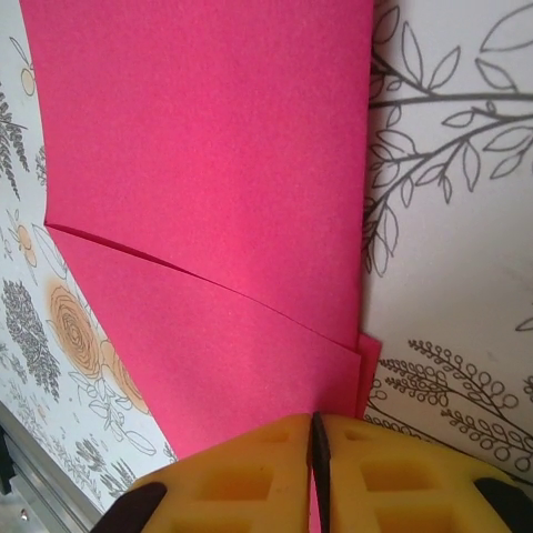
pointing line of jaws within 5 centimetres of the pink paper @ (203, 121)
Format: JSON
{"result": false}
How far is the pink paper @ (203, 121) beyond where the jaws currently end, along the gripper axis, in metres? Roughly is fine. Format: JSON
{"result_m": 0.02}
